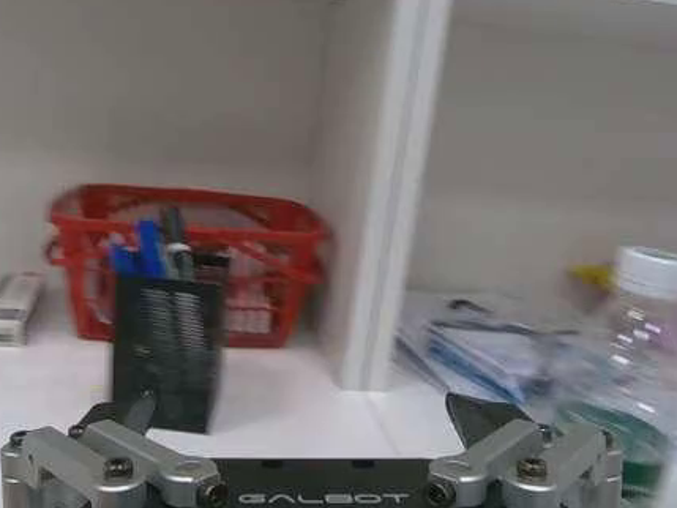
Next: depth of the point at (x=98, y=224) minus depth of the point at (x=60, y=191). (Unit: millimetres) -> -155 mm.
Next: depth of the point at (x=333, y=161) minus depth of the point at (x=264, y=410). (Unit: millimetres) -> 136 mm.
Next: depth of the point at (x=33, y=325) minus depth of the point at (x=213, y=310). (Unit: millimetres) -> 148 mm.
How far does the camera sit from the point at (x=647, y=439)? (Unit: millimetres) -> 310 mm.
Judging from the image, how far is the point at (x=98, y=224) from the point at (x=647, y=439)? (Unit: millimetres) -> 401 mm.
